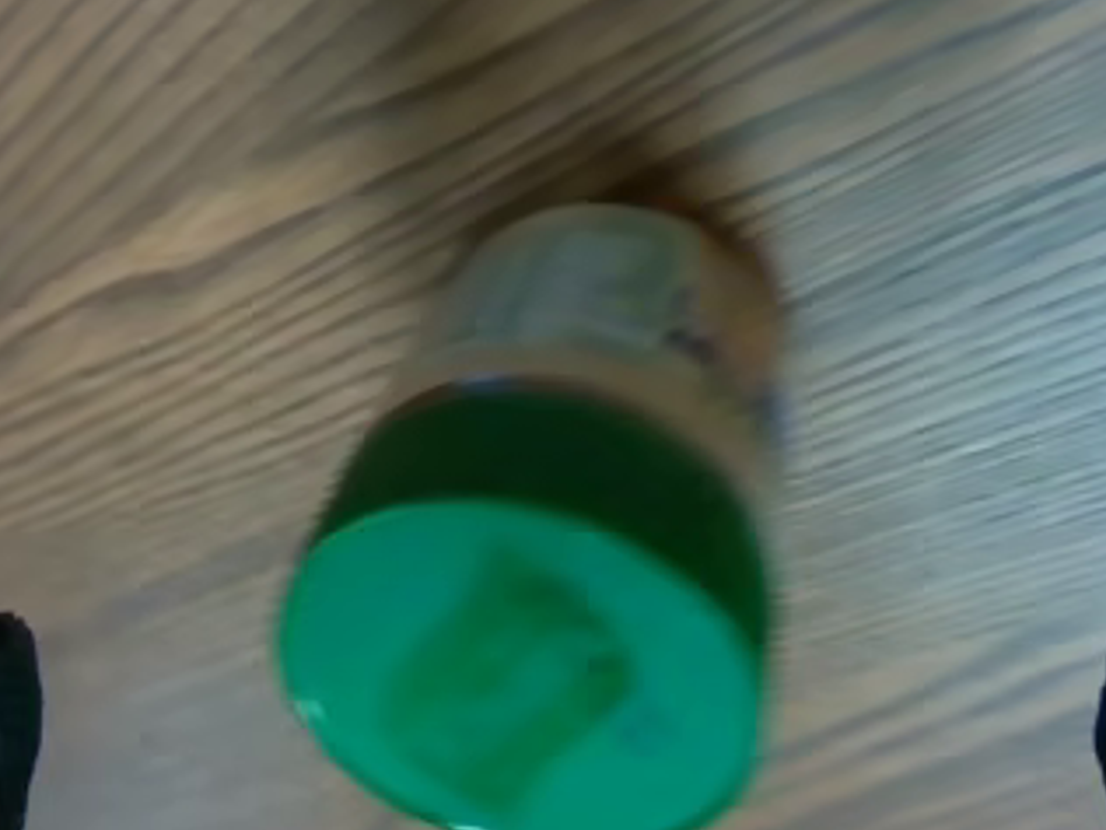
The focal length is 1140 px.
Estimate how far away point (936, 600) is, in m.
0.232
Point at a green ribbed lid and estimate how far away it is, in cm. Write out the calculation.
Position in the image: (523, 628)
Edges: (317, 533), (762, 711)
Size in pixels = sqrt((762 - 317)^2 + (711 - 533)^2) = 479 px
Real size ≈ 6.0 cm
Distance from the camera = focal length * real size / size in pixels = 1140 * 6.0 / 479 = 14.3 cm
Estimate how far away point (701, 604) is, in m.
0.136
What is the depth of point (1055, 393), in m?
0.204
